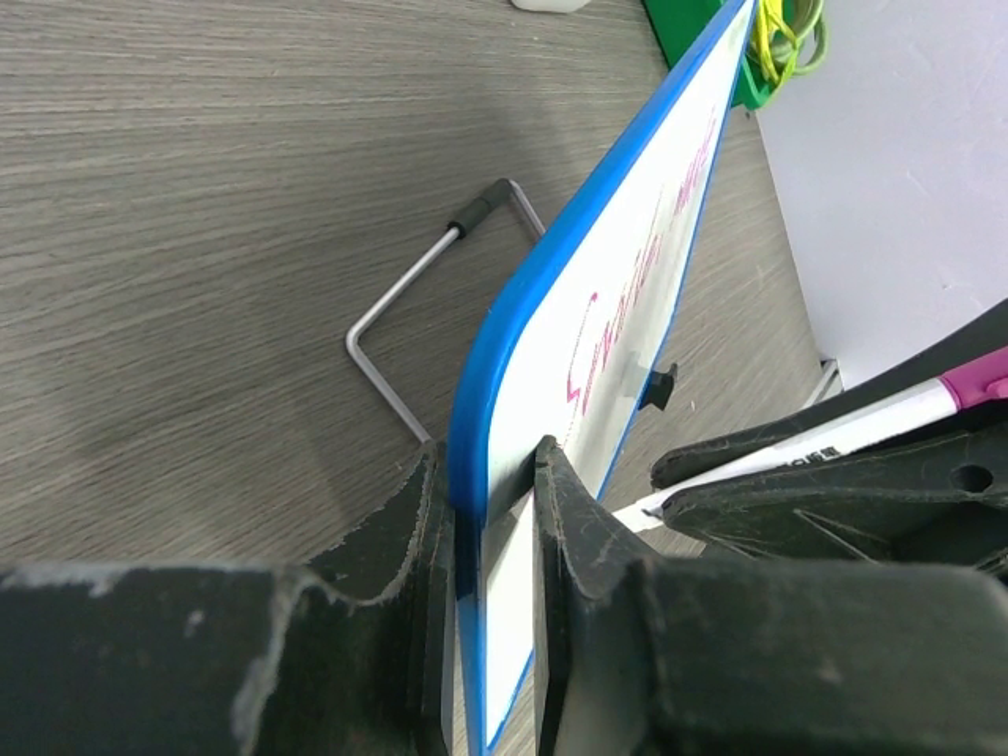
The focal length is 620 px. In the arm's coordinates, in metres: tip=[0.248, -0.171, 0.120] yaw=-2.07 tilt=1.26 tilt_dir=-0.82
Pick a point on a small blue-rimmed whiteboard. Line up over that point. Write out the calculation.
Small blue-rimmed whiteboard: at (572, 334)
Spot straight below the gripper: (279, 485)
Error right in the picture: about 0.002 m
Error up in the picture: about 0.026 m
Picture right, in the arm's axes = (cos(yaw), sin(yaw)) = (cos(-2.07), sin(-2.07)) = (-0.479, -0.878)
Picture up, in the arm's axes = (-sin(yaw), cos(yaw)) = (0.878, -0.479)
Move = error right * picture right + error up * picture up = 0.002 * (-0.479, -0.878) + 0.026 * (0.878, -0.479) = (0.022, -0.014) m
Target = tip + move = (0.248, -0.171) + (0.022, -0.014) = (0.270, -0.185) m
Length of the move = sqrt(0.022^2 + (-0.014)^2) = 0.026 m
Lined up before the move (within 0.02 m)? 0.026 >= 0.02, so no
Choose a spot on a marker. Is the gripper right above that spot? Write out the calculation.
Marker: at (978, 381)
Spot straight below the gripper: (279, 485)
Error right in the picture: about 0.104 m
Error up in the picture: about 0.022 m
Picture right, in the arm's axes = (cos(yaw), sin(yaw)) = (cos(-2.07), sin(-2.07)) = (-0.479, -0.878)
Picture up, in the arm's axes = (-sin(yaw), cos(yaw)) = (0.878, -0.479)
Move = error right * picture right + error up * picture up = 0.104 * (-0.479, -0.878) + 0.022 * (0.878, -0.479) = (-0.030, -0.102) m
Target = tip + move = (0.248, -0.171) + (-0.030, -0.102) = (0.218, -0.273) m
Length of the move = sqrt((-0.030)^2 + (-0.102)^2) = 0.106 m
Lined up (within 0.02 m)? 0.106 >= 0.02, so no
